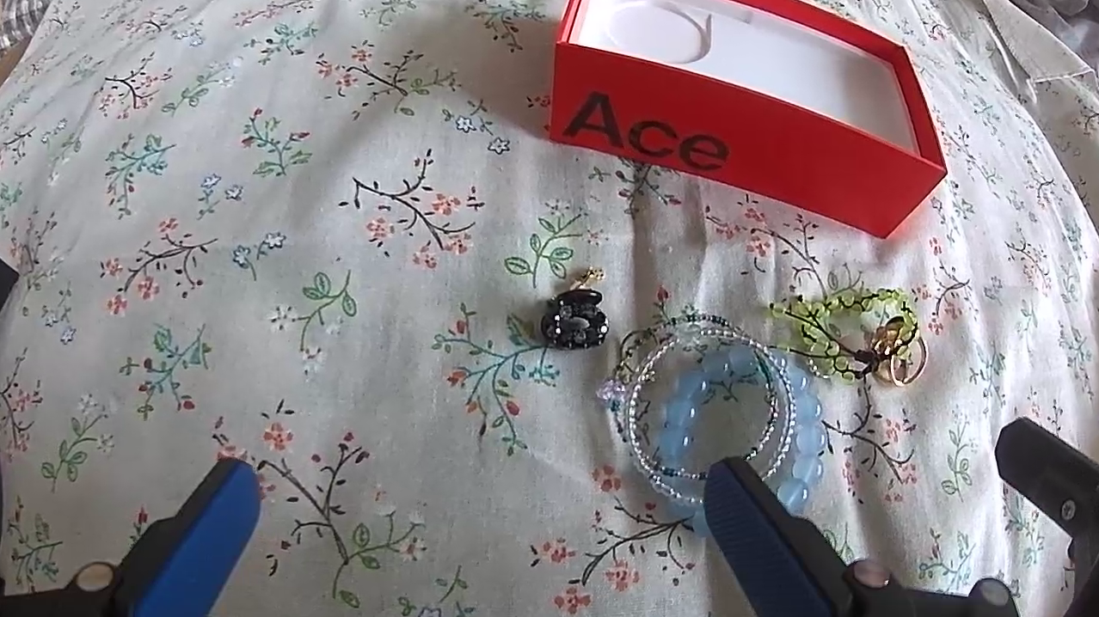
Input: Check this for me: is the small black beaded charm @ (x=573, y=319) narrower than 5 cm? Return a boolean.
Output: True
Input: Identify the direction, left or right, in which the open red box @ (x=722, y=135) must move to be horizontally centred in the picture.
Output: Left.
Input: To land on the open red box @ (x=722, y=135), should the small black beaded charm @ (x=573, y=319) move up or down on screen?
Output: Up.
